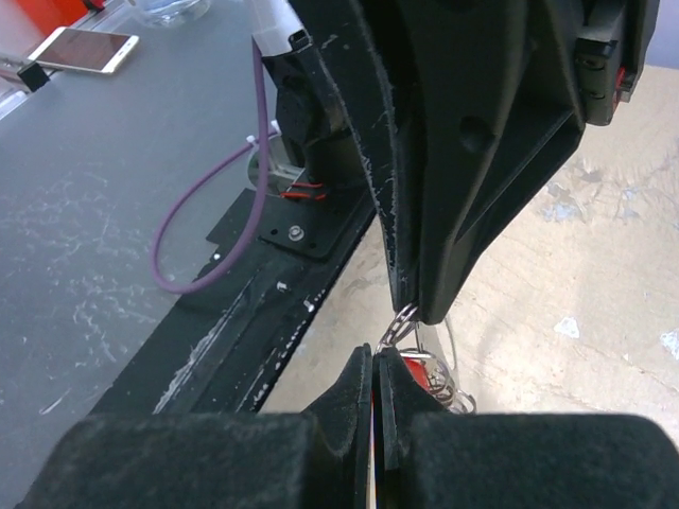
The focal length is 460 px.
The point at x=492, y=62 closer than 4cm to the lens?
no
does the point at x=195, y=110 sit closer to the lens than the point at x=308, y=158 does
no
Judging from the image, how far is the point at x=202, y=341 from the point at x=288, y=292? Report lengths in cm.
8
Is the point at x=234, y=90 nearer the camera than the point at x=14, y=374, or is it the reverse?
point at x=14, y=374
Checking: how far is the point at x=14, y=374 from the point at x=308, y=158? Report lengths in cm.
29
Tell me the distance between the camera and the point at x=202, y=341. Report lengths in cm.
37
